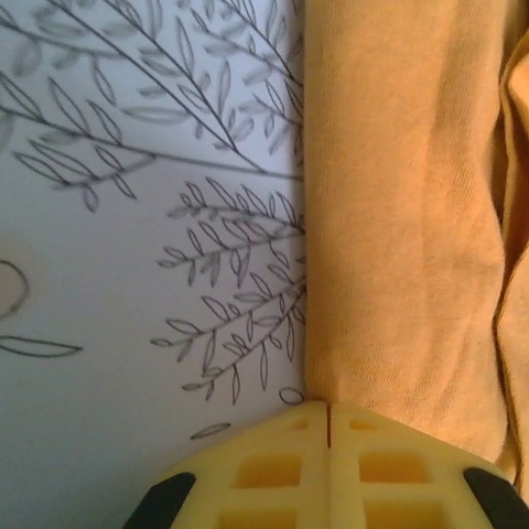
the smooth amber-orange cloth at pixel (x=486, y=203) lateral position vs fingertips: 4.3 cm right
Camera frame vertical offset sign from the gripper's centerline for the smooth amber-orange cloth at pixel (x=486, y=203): up
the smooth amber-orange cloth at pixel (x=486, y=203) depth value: 11.6 cm
